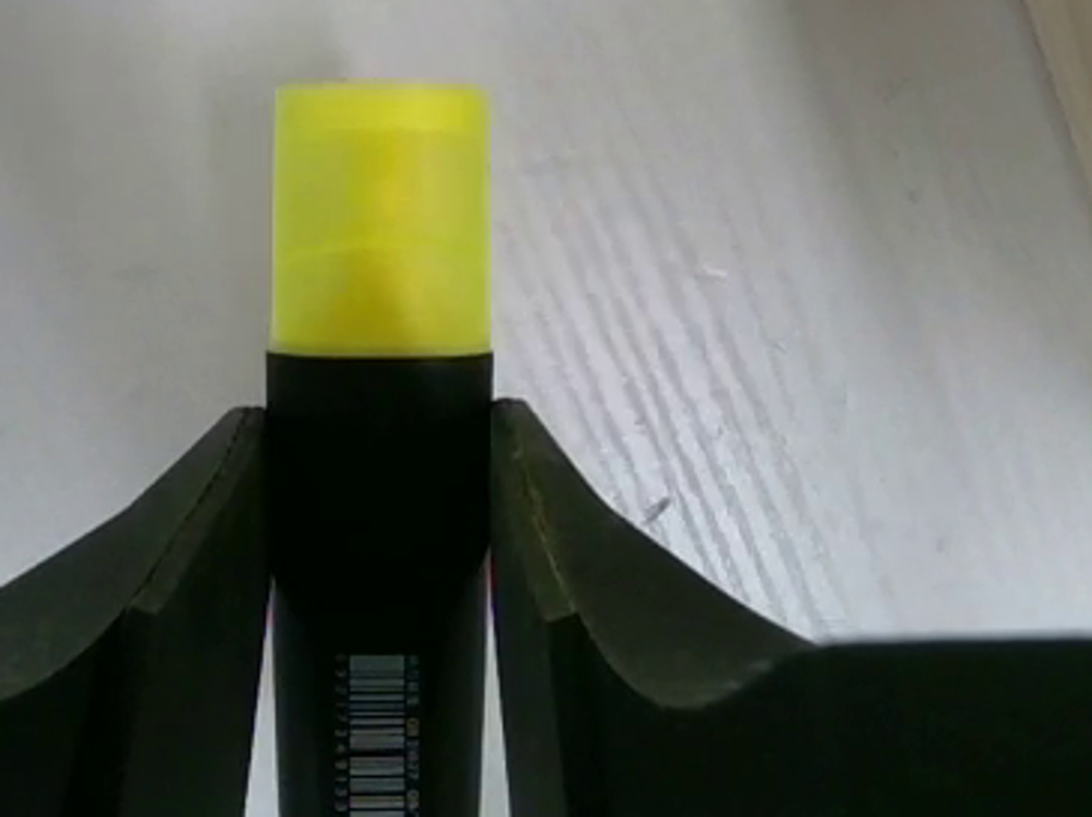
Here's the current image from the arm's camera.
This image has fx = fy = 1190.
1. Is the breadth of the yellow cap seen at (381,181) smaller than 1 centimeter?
No
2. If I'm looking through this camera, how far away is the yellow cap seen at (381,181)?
13.6 centimeters
